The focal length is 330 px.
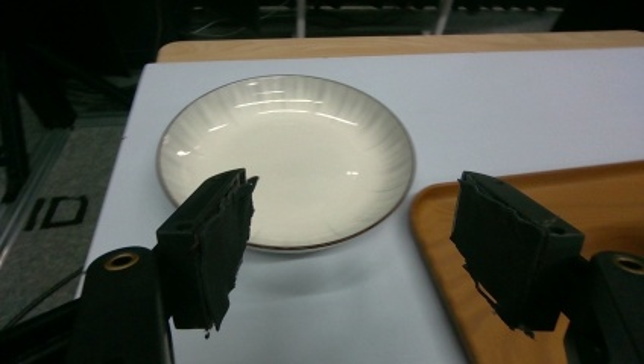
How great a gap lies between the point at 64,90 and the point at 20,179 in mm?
380

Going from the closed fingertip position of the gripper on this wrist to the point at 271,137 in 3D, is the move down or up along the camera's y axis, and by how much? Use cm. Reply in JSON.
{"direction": "up", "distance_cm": 4.6}

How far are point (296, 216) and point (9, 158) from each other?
120.8cm

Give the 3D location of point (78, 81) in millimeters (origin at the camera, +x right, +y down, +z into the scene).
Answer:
(-875, -363, 1172)

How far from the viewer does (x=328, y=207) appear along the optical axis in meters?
0.234

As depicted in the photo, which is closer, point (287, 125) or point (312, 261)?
point (312, 261)

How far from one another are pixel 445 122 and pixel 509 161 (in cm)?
6.8

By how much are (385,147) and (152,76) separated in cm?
25.7

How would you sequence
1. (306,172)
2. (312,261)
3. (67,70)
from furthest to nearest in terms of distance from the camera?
(67,70) > (306,172) > (312,261)

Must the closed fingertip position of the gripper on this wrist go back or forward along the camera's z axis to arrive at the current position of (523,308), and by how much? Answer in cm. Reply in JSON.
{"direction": "back", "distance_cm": 3.9}

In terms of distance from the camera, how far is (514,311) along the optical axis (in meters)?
0.076

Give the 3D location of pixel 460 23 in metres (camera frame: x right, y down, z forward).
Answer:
(0.911, -1.044, 2.150)

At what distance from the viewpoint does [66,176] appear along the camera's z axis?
1048mm

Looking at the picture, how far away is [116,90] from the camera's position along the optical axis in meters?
1.184

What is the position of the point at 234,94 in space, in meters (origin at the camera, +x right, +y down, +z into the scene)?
(-0.076, -0.077, 0.288)

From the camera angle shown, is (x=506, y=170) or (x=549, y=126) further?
(x=549, y=126)

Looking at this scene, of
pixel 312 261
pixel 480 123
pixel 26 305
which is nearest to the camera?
pixel 312 261

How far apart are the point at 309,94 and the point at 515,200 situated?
242 millimetres

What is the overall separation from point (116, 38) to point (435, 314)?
4.608ft

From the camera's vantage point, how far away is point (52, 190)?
1009 millimetres

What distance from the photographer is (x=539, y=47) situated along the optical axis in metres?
0.496

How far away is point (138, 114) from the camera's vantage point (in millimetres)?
301

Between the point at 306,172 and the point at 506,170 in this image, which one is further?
the point at 506,170

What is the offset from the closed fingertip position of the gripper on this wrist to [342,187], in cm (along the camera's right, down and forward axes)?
(0.6, -0.4, 13.4)

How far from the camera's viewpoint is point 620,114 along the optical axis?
351mm

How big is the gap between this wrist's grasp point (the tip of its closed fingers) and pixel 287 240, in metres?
0.104

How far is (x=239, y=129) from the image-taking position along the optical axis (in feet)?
0.923
